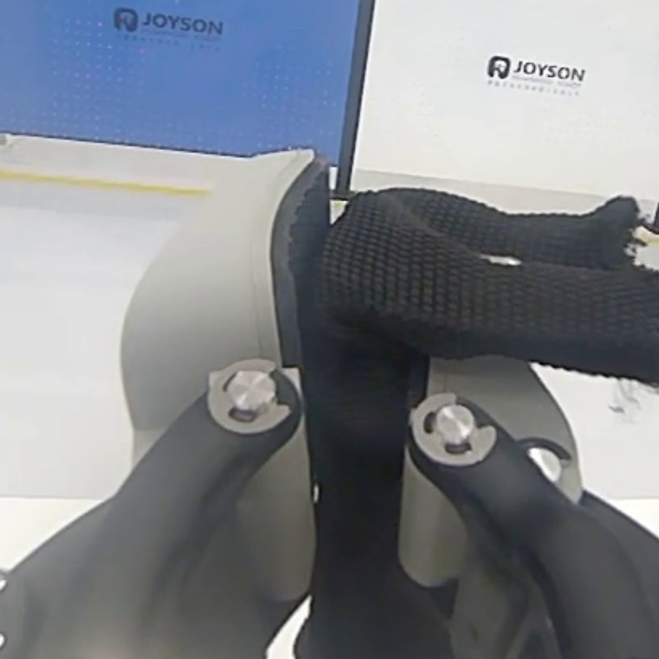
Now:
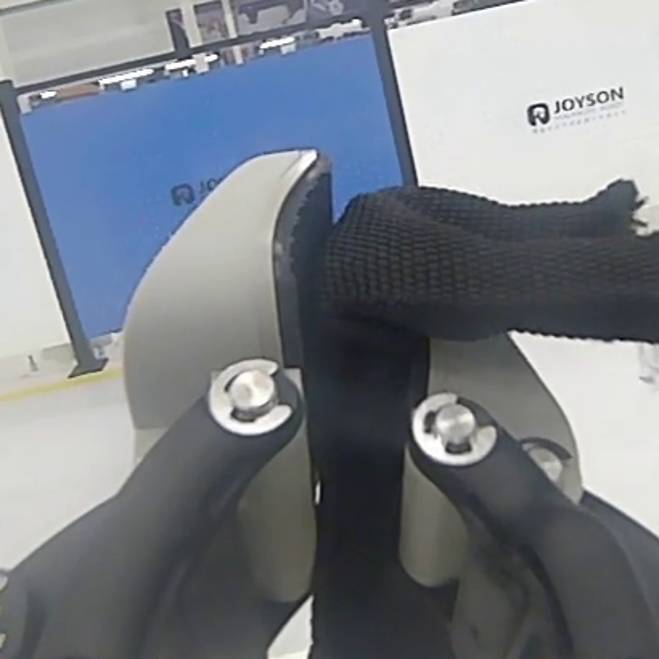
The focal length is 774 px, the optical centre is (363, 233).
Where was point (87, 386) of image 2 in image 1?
out of view
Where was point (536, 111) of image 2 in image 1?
[497, 64]
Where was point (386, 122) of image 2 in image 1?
[352, 25]
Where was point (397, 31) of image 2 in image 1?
out of view
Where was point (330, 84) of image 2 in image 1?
out of view
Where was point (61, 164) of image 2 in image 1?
out of view
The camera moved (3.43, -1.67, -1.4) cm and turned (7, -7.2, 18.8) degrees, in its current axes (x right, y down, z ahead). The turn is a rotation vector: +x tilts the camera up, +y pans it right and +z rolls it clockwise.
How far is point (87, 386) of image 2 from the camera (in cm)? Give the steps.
In image 1: out of view, so can't triangulate
Depth by eye ≈ 291.2 cm
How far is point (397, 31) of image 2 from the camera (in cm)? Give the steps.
In image 1: out of view, so can't triangulate
Depth by eye ≈ 290.7 cm
